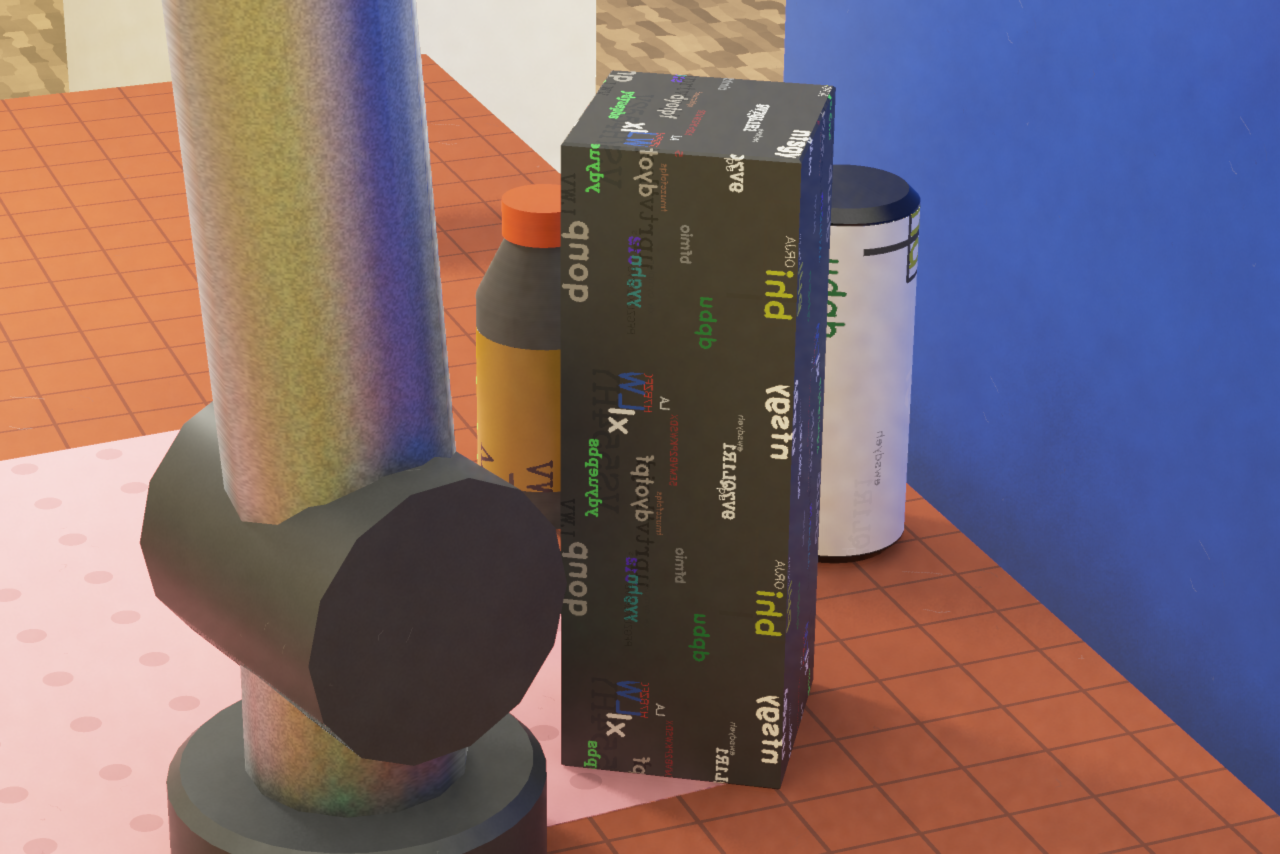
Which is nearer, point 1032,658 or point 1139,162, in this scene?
point 1032,658

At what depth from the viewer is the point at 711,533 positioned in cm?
90.7

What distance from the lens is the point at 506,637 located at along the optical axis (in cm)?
84.3

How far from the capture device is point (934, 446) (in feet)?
5.302

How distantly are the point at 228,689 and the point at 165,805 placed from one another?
7.3 cm

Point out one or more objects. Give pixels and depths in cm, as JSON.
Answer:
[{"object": "box", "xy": [692, 421], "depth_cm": 89.4}]

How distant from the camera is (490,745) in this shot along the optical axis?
89.3cm

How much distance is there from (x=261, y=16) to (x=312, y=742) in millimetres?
212

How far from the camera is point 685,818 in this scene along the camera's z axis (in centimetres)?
92.4

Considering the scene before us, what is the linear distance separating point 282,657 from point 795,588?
18.4cm

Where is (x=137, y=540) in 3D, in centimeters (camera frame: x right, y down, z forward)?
(-18.0, 4.1, 109.2)

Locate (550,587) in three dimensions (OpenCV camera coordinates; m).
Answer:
(-0.025, 0.045, 0.847)

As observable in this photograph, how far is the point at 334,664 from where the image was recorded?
2.651 ft

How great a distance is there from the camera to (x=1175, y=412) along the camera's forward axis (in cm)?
137.8

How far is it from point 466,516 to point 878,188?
281 millimetres

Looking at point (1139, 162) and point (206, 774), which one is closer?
point (206, 774)

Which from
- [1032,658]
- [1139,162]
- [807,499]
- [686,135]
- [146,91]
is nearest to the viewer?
[686,135]

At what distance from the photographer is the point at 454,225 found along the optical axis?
139.0cm
